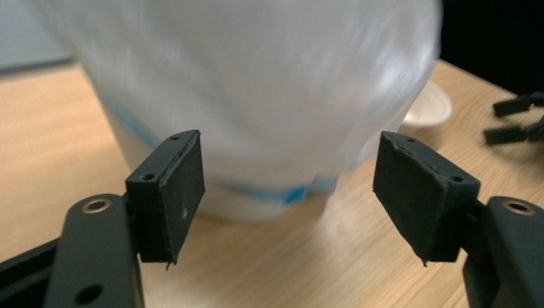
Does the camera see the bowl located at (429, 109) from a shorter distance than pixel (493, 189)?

No.

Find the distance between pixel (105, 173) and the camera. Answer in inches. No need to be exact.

10 inches.

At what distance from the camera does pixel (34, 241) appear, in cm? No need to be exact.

21 centimeters.

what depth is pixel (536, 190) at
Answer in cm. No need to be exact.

30 centimeters.

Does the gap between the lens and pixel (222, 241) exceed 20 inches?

No.

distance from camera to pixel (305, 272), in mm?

213 millimeters.

